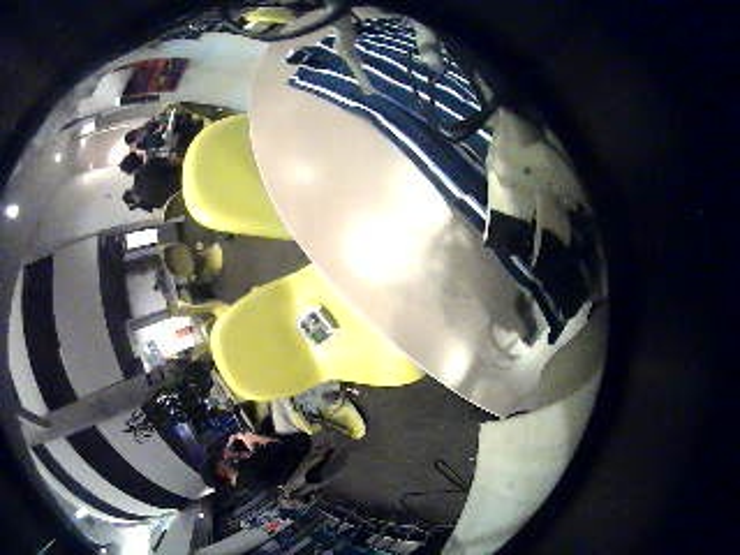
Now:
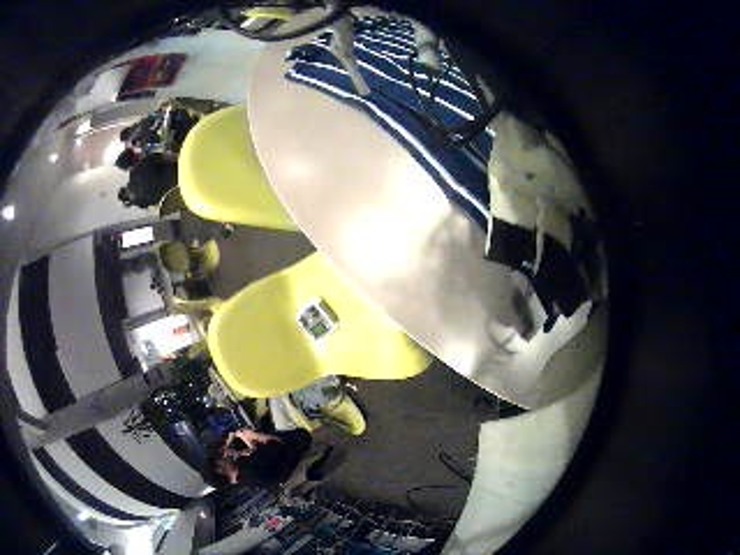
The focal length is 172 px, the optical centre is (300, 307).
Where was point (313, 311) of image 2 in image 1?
[314, 317]
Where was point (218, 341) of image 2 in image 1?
[220, 344]
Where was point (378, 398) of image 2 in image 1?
[378, 403]
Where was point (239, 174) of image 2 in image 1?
[242, 185]
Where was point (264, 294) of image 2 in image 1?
[266, 299]
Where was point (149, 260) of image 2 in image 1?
[153, 262]
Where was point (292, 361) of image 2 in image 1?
[293, 366]
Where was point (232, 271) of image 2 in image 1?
[235, 275]
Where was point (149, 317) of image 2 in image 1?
[152, 318]
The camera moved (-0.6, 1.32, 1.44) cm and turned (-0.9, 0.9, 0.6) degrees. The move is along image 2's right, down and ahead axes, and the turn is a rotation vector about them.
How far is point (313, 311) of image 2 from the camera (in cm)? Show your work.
Match in image 1: (314, 317)
Lens distortion: small
With the camera's turn undone = (314, 317) rotated by (0.9, -0.9, -0.6) degrees = (311, 314)
Shift in y = 314 − 311 = 3 px, too small to triangulate
Estimated depth ≈ 66.1 cm
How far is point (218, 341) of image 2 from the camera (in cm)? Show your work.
Match in image 1: (220, 344)
Lens distortion: small
With the camera's turn undone = (220, 344) rotated by (0.9, -0.9, -0.6) degrees = (217, 342)
Shift in x = 217 − 218 = -1 px, too small to triangulate
Estimated depth ≈ 58.2 cm
